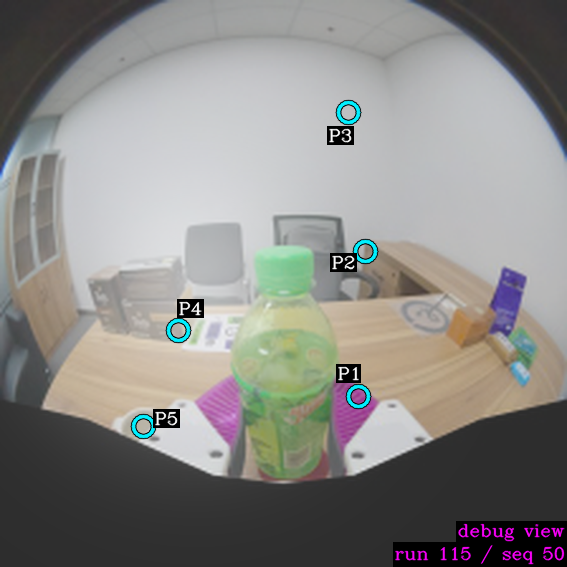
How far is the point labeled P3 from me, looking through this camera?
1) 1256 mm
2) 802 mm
1

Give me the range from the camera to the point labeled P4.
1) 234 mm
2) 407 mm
2

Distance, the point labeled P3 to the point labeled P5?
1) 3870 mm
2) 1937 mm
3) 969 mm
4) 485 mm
2

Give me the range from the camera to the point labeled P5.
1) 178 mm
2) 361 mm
1

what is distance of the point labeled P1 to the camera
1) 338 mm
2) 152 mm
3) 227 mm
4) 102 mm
4

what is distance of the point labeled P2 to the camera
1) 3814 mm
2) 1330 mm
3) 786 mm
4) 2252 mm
2

